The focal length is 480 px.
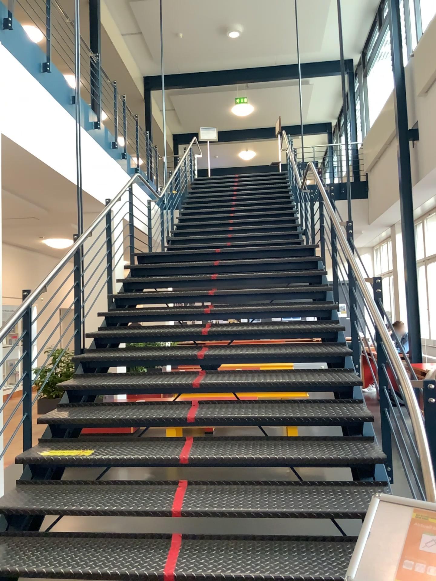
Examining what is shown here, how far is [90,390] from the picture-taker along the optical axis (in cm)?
349

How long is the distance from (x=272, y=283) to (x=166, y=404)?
197 cm

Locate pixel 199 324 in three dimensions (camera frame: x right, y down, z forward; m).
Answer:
(-0.15, 0.36, 4.32)

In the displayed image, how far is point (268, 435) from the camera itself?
2971 mm

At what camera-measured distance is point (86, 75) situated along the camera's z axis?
15.1 feet

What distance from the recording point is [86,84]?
15.2ft

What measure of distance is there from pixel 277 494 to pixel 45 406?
5.62 ft

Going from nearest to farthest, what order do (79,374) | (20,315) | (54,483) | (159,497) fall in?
(159,497)
(54,483)
(20,315)
(79,374)

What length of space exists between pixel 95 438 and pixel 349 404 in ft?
5.43

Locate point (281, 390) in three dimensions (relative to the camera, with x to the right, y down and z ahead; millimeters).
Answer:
(451, 742, 3379)

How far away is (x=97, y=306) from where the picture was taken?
15.1 feet

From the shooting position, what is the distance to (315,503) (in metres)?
2.46

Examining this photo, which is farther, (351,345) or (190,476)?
(351,345)

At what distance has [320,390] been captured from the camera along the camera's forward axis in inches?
133

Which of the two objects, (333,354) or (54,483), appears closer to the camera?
(54,483)

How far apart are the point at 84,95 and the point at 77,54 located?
1.16ft

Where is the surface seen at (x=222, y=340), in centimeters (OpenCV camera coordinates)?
(5, 47, 406)

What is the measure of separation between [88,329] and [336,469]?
2516mm

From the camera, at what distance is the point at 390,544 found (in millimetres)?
1365

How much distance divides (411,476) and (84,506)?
1677mm

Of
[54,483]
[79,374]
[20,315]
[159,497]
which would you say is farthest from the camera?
[79,374]

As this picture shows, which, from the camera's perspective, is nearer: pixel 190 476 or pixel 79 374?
pixel 190 476

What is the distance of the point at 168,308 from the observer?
15.2ft
